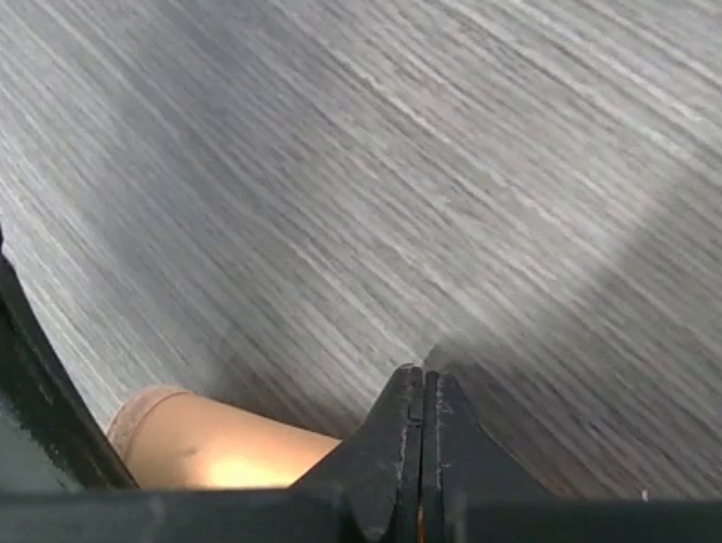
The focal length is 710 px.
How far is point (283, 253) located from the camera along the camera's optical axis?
17.5 cm

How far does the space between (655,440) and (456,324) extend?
0.046 meters

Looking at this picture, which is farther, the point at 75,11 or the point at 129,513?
the point at 75,11

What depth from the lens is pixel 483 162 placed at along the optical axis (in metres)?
0.144

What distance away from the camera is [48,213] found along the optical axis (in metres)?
0.226

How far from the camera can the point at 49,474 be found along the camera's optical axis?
0.439 ft

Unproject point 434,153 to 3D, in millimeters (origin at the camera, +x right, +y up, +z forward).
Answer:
(16, 25, 150)

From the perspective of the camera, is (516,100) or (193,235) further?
(193,235)

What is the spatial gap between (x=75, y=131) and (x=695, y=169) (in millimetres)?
173

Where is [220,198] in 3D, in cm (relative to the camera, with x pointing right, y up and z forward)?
(-3.5, 1.8, 18.6)

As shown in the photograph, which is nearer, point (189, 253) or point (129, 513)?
point (129, 513)

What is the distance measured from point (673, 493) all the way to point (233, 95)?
0.445 feet

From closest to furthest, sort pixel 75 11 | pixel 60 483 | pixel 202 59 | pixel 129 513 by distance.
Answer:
pixel 129 513, pixel 60 483, pixel 202 59, pixel 75 11

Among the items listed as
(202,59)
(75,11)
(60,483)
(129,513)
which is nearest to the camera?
(129,513)

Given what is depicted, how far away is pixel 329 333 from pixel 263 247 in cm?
2.8

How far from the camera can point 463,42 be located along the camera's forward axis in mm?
146

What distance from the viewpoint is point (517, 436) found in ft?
0.465

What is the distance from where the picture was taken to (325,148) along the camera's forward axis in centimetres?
16.7

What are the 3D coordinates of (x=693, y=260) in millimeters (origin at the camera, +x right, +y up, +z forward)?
(59, 2, 121)

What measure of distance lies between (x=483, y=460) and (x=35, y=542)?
66 mm

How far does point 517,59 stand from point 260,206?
0.073m

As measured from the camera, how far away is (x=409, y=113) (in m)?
0.154

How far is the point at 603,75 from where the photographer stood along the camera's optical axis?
0.425 feet
